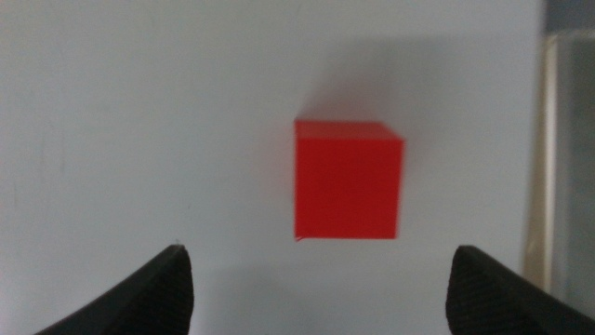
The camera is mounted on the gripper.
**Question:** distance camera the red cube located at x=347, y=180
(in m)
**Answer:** 0.184 m

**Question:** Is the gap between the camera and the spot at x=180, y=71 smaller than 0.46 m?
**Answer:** Yep

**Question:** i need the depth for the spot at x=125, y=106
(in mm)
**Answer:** 231 mm

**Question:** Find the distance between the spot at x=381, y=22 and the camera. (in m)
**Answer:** 0.226 m

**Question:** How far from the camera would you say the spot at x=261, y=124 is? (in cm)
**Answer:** 23.5 cm

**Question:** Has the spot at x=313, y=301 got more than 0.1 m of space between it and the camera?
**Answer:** Yep

